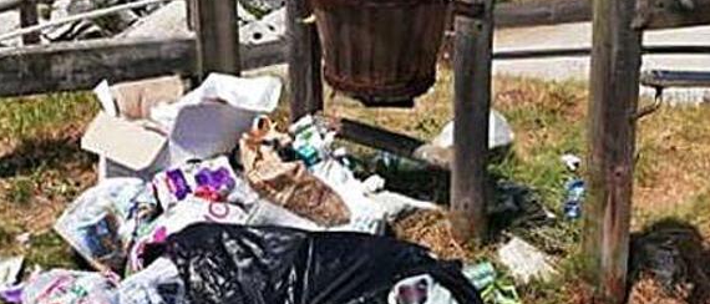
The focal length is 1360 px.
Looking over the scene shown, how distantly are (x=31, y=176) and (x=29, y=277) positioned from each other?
896mm

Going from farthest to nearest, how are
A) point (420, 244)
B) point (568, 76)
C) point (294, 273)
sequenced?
point (568, 76)
point (420, 244)
point (294, 273)

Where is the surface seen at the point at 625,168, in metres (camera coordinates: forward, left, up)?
(4.34, -0.87, -0.05)

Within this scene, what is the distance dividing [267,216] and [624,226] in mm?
1182

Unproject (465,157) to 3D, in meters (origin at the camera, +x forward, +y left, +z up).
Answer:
(4.73, -0.38, -0.02)

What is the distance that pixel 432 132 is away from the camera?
20.3ft

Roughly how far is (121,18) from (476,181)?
6968 mm

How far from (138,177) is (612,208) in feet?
5.63

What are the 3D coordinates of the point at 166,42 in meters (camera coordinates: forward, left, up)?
(5.24, 0.73, 0.42)

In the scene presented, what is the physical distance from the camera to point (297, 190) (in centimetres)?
468

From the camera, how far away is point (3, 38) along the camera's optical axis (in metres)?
7.42

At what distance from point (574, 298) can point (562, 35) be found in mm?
5735

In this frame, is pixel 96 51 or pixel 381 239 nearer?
pixel 381 239

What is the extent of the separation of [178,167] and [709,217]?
76.2 inches

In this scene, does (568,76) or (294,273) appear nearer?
(294,273)

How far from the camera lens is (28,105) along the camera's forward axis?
604cm

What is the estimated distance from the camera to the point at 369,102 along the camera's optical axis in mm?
4873

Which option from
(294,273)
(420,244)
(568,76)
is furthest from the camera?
(568,76)

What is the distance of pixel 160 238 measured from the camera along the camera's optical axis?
4401mm

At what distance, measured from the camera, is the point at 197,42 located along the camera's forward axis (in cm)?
522

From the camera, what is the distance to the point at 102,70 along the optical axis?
5163 millimetres

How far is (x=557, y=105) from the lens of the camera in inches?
264
